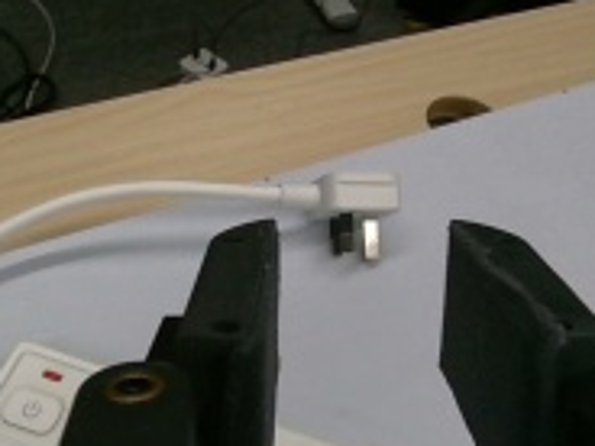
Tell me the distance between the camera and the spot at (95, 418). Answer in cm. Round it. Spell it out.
seven centimetres
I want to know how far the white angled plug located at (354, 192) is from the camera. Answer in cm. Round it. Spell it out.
thirty centimetres
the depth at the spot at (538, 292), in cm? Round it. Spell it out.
nine centimetres
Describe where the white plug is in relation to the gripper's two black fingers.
The plug is on the table, beyond the gap between the two black fingers.
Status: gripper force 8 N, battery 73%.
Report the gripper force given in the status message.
8 N
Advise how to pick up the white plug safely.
Grip it by its plastic body rather than pulling on the cable or touching the prongs.
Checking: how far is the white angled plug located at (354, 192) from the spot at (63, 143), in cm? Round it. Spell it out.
sixteen centimetres
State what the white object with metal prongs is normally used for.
It is used to connect an electrical device to a power socket.
